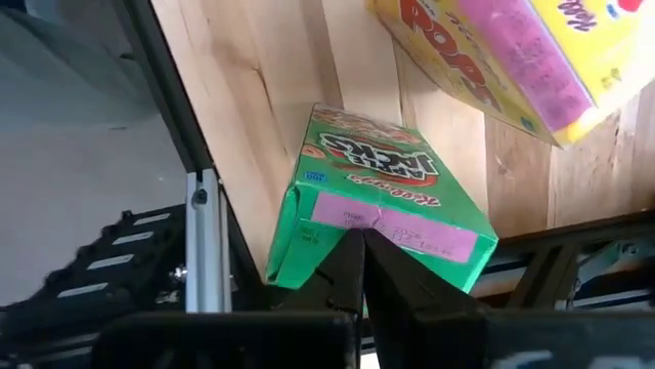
Which one is more in the foreground, the spot at pixel (232,147) or the spot at pixel (419,242)?
A: the spot at pixel (419,242) B: the spot at pixel (232,147)
-> A
Who's farther from the camera here, the spot at pixel (131,30) or the spot at pixel (388,168)?
A: the spot at pixel (131,30) B: the spot at pixel (388,168)
-> A
What's the camera depth reading for the spot at pixel (139,34)?
A: 10.3 centimetres B: 38.4 centimetres C: 19.9 centimetres
-> C
What is the depth value of the spot at pixel (149,323)?
A: 3.4 centimetres B: 2.4 centimetres
-> A
Report the depth value at the spot at pixel (219,108).
A: 21.9 centimetres B: 93.8 centimetres C: 193.8 centimetres D: 45.4 centimetres
-> A
How far from the spot at pixel (149,323) is the spot at pixel (219,108)?
A: 30.8 centimetres B: 70.2 centimetres C: 20.4 centimetres D: 46.5 centimetres
-> C
